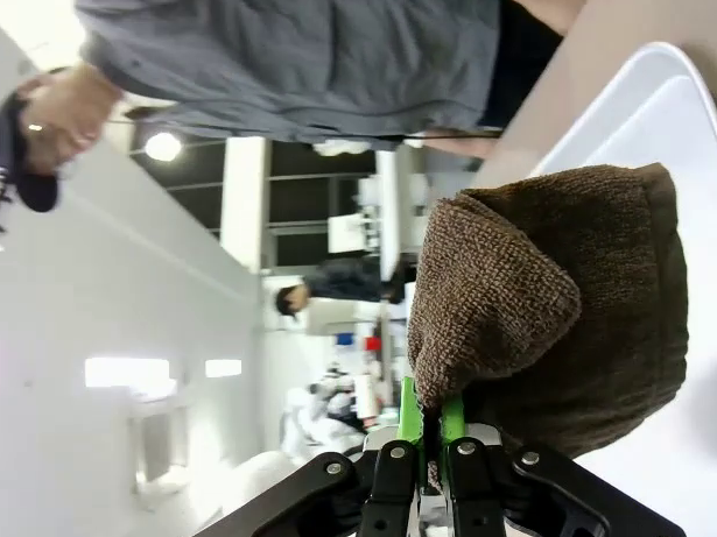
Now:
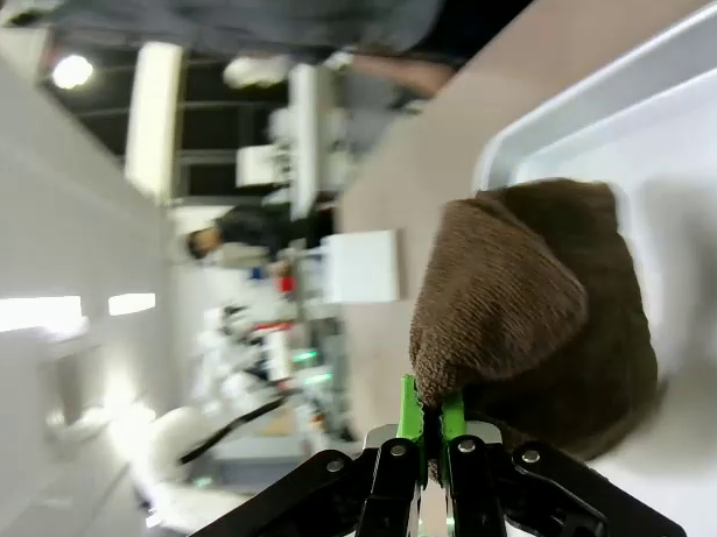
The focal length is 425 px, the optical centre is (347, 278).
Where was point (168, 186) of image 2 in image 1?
[258, 257]
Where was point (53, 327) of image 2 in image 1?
[142, 388]
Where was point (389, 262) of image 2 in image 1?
hidden
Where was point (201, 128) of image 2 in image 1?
[288, 201]
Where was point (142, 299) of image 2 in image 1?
[229, 366]
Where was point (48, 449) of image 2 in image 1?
[131, 496]
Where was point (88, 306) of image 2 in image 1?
[176, 370]
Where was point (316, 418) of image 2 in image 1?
hidden
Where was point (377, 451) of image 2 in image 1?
on the gripper
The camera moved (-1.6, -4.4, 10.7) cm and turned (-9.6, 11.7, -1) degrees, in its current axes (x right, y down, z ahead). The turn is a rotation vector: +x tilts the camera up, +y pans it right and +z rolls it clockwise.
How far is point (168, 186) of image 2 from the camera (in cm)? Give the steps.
Match in image 1: (258, 257)
Lens distortion: too large to triangulate
Depth ~ 513.4 cm
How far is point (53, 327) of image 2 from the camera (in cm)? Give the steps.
Match in image 1: (142, 388)
Lens distortion: too large to triangulate
Depth ~ 240.0 cm
